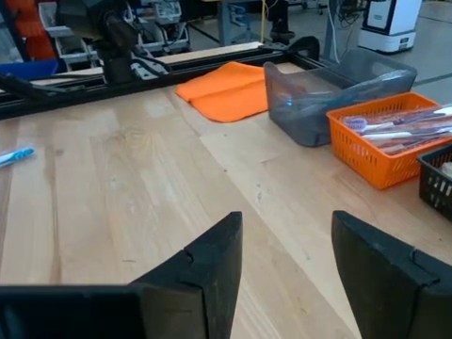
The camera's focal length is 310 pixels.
Prompt: lateral offset of the toothbrush at (x=3, y=160) from the gripper fingers? Use a full sentence.
Response: The sideways correction needed to align the end effector with the toothbrush at (x=3, y=160) is 0.341 m to the left.

Prompt: How far is the toothbrush at (x=3, y=160) beyond where the jaws currently end, along the gripper axis? Use a full sentence.
Response: Ignoring sideways offset, the toothbrush at (x=3, y=160) is ahead of the fingertips along the gripper's pointing direction by 0.276 m.

